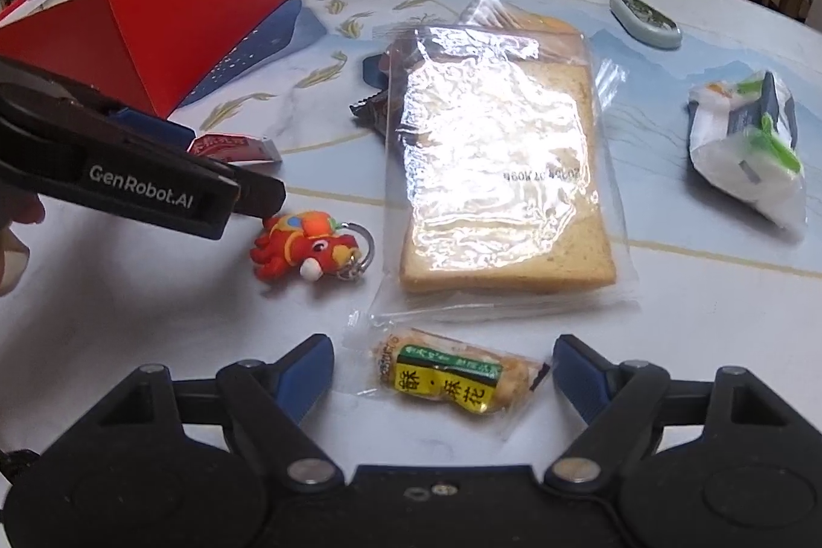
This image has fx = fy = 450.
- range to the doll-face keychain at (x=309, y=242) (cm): 17.8
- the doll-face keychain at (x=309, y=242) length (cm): 5.3
